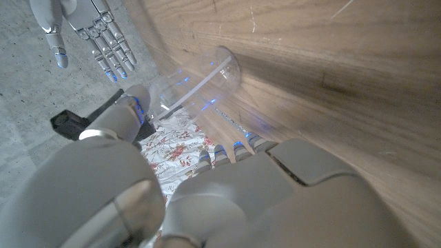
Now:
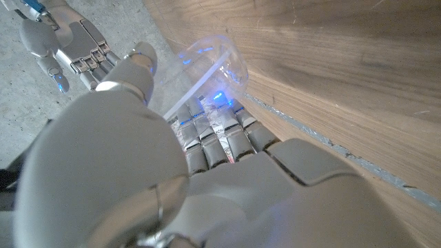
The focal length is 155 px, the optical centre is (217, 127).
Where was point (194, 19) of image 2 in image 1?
[165, 22]
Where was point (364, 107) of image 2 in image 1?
[326, 138]
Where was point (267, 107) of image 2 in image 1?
[234, 124]
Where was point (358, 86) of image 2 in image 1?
[320, 113]
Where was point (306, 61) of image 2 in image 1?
[267, 78]
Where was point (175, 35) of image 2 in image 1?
[151, 38]
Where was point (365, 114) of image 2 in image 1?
[327, 145]
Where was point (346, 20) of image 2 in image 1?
[306, 31]
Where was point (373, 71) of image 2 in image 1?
[334, 97]
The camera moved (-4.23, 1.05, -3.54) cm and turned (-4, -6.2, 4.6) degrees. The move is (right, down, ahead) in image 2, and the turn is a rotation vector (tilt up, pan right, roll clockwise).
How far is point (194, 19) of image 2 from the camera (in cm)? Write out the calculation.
In image 1: (165, 22)
Lens distortion: small, but non-square pixels can throw off triangulation
Depth by eye ≈ 37.7 cm
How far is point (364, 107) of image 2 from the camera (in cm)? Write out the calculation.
In image 1: (326, 138)
Lens distortion: small
With the camera's turn undone = (326, 138) rotated by (4, 6.2, -4.6) degrees = (353, 117)
Disparity in x = 353 − 364 = -11 px
Pixels from centre = 353 − 217 = 136 px
Depth = (focal length × move right − pixels from centre × move ahead) ÷ disparity = (155 × (-4.23) − 136 × (-3.54)) ÷ (-11) = (-655.65 − (-481.44)) ÷ (-11) = -174.21 ÷ (-11) = 15.8 cm
